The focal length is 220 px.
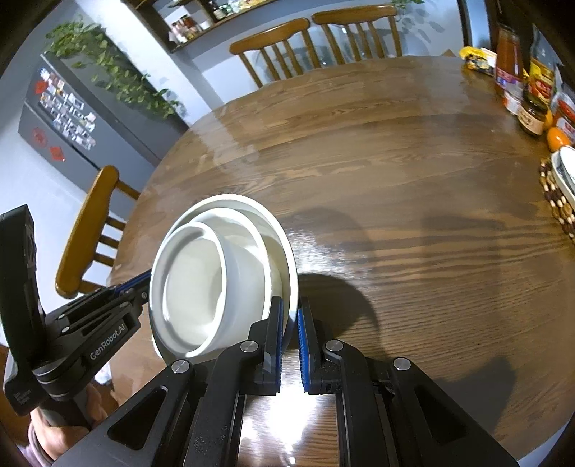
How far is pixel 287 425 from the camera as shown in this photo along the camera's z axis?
16.4 centimetres

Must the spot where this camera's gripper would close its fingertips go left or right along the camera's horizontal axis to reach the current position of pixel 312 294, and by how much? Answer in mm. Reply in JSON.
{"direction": "right", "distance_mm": 26}

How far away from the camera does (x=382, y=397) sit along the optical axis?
6.0 cm

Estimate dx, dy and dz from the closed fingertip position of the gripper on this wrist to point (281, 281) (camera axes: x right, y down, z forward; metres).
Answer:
(-0.003, -0.016, -0.002)

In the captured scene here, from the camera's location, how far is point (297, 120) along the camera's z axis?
0.367 meters

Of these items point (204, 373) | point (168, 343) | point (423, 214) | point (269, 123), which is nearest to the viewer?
point (204, 373)

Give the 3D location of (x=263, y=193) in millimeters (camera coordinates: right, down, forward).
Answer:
(-32, -75, 310)

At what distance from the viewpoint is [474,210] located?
0.584ft

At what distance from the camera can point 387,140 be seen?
0.870 ft

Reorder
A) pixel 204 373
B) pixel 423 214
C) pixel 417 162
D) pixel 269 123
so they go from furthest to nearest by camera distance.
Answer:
pixel 269 123
pixel 417 162
pixel 423 214
pixel 204 373

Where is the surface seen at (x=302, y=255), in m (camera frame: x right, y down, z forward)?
(0.018, 0.011, 0.242)

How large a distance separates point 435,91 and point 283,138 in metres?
0.325

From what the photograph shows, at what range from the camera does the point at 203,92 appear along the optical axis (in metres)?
1.100

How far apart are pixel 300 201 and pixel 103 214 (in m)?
0.622

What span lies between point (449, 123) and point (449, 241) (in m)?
0.213

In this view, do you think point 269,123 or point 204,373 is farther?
point 269,123

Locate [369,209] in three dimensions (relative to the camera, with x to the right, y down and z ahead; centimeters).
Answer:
(9.4, -4.0, 23.3)

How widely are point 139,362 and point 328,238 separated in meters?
0.352

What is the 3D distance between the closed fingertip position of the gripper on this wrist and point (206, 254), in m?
0.072

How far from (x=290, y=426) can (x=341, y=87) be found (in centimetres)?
56.6

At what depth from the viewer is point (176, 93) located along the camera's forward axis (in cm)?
102.9

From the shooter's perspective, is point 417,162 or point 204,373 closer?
point 204,373

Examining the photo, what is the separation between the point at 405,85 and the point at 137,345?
0.695 m

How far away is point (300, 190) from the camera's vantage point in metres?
0.285

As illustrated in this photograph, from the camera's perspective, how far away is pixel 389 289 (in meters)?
0.189

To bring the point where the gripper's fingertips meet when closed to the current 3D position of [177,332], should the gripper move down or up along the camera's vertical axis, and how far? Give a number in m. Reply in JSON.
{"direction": "down", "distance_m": 0.028}

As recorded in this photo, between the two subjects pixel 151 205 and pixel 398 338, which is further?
pixel 151 205
